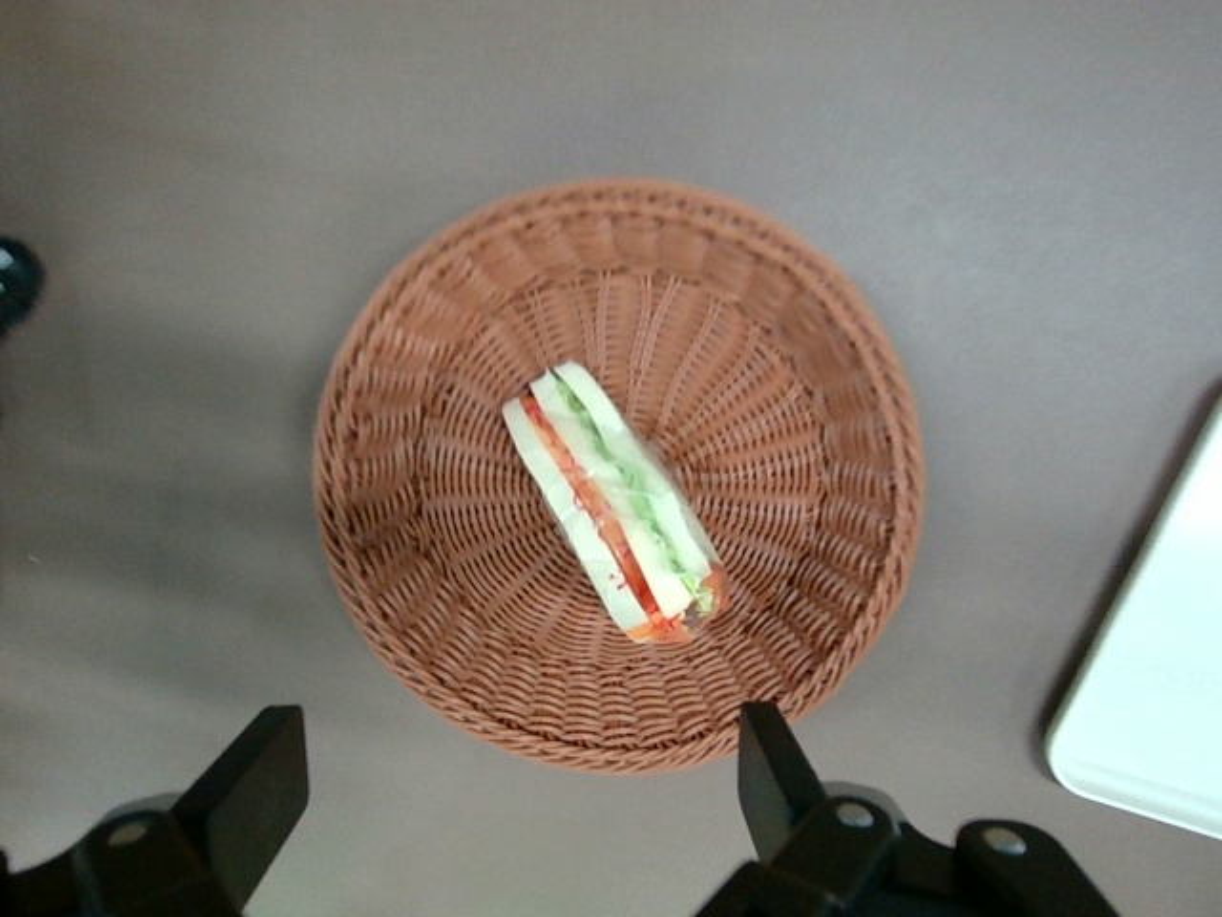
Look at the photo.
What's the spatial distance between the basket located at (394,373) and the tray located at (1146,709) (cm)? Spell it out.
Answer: forty-six centimetres
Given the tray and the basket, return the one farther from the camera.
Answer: the tray
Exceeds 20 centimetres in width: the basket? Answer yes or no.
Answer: yes
